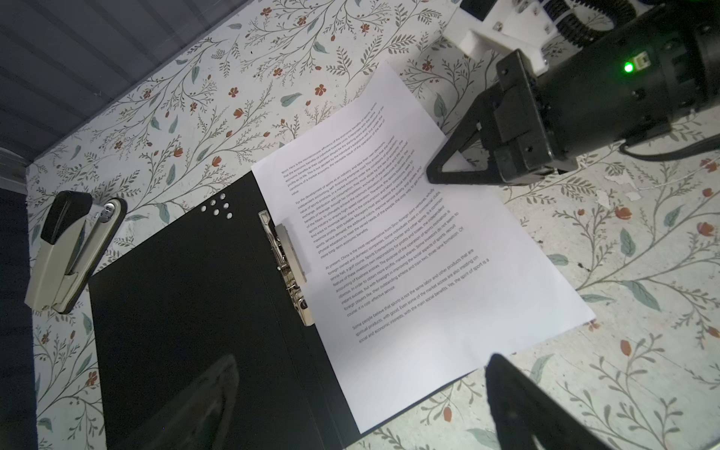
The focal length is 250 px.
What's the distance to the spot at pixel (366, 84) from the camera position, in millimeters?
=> 332 mm
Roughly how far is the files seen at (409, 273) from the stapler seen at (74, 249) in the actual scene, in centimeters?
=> 43.3 cm
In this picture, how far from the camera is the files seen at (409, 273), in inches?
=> 10.0 in
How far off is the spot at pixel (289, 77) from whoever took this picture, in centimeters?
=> 36.5 cm
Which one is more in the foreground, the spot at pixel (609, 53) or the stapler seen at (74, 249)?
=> The spot at pixel (609, 53)
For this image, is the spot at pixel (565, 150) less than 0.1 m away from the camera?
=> Nope
